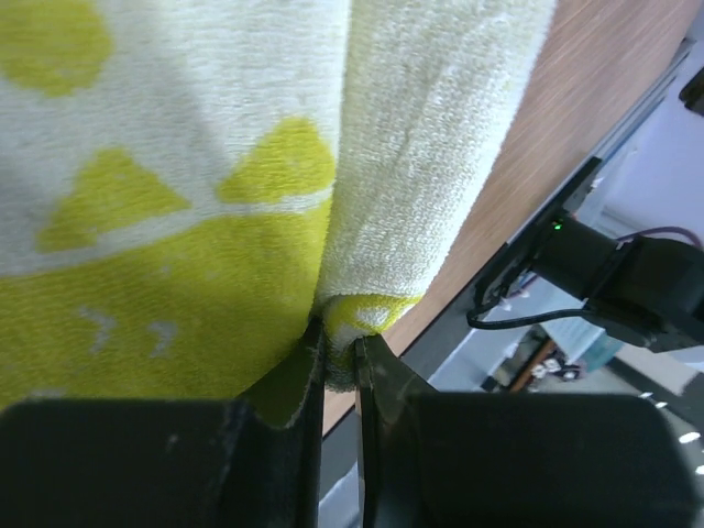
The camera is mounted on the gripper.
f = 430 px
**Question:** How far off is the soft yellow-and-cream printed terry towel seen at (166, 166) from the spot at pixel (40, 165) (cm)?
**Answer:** 1.9 cm.

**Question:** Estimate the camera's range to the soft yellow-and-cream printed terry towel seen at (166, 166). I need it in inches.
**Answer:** 3.1 in.

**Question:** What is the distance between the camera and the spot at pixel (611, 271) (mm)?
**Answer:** 365 mm.

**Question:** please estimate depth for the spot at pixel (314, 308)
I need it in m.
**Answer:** 0.130 m.

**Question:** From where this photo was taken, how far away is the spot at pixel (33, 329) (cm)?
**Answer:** 7.9 cm.

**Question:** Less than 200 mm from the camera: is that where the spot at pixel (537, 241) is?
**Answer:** No.

